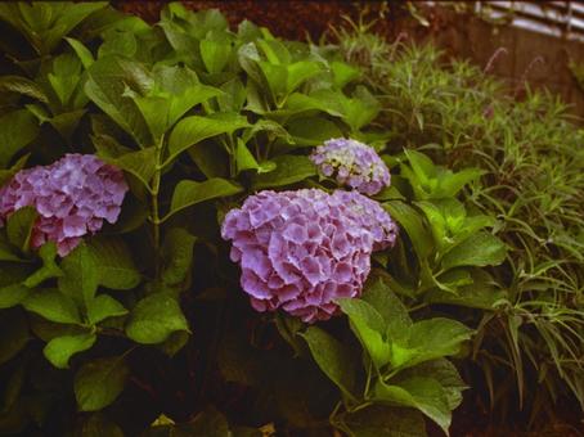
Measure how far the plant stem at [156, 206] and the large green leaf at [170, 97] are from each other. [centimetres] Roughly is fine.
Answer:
13cm
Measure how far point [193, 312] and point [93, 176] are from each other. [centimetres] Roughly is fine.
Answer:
24cm
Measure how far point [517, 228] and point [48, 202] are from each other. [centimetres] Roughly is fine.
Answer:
74cm
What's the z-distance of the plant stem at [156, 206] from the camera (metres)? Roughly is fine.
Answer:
1.18m
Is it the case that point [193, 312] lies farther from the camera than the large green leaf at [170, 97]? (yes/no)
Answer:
Yes
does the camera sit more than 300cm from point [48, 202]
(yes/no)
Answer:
No
